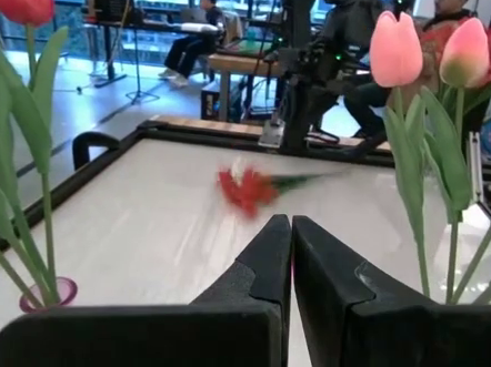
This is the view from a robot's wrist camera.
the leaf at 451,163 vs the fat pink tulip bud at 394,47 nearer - the fat pink tulip bud
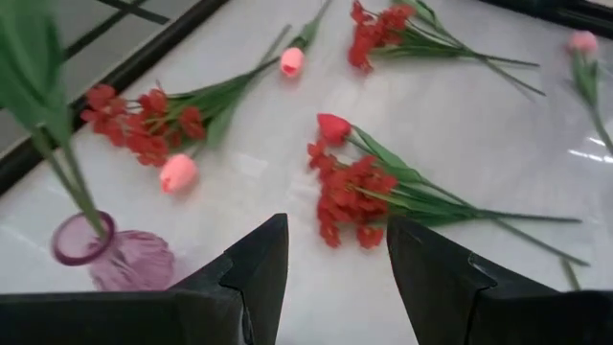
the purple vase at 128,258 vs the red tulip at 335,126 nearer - the purple vase
